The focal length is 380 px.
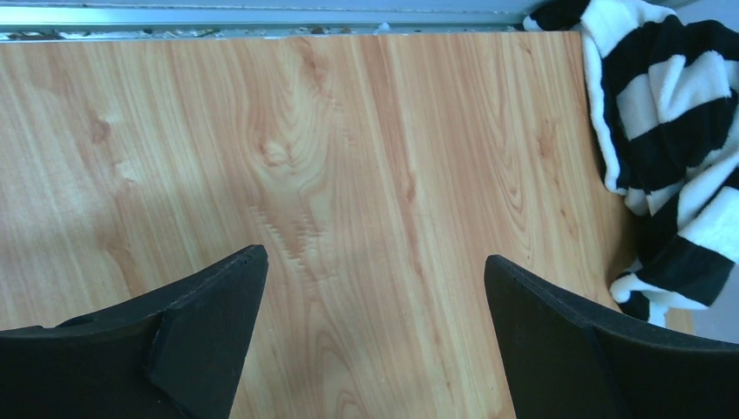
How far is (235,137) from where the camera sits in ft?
0.684

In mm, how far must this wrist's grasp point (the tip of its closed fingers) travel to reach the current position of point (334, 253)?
93

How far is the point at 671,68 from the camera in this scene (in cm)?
34.5

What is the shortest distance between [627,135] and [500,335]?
0.359 meters

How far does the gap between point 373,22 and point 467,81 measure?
88mm

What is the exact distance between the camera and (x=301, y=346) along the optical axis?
0.225 metres

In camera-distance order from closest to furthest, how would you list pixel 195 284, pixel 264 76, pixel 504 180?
1. pixel 195 284
2. pixel 264 76
3. pixel 504 180

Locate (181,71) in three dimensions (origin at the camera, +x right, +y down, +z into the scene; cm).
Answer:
(-10.2, -7.4, 19.5)

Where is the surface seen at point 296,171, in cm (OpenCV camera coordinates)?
(-4.8, -2.5, 22.7)

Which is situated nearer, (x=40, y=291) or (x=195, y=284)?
(x=195, y=284)

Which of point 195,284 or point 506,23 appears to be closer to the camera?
point 195,284

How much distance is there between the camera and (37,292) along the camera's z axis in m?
0.161

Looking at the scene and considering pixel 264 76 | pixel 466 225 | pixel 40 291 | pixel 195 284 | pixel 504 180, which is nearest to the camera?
pixel 195 284

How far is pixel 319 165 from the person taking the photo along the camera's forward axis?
0.235m

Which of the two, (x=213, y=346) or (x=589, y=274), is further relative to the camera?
(x=589, y=274)

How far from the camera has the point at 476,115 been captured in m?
0.310

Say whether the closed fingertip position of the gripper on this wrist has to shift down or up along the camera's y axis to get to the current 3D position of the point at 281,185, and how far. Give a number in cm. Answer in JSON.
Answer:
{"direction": "up", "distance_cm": 3.5}

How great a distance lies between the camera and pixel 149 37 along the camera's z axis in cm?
21.0

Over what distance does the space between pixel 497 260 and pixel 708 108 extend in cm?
33.9

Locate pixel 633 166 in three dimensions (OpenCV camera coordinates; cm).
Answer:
(26.8, -4.9, 38.8)

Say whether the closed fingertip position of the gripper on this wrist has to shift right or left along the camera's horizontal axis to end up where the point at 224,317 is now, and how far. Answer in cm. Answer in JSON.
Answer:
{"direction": "left", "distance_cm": 4.4}

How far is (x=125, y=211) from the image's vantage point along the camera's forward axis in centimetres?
18.0

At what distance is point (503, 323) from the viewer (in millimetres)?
125

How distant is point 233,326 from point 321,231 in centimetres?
12.0

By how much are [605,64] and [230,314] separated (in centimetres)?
44.7

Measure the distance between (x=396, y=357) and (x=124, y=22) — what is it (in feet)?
0.843

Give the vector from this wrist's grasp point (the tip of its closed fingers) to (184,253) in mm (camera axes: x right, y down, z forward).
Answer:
(-98, 2, 43)
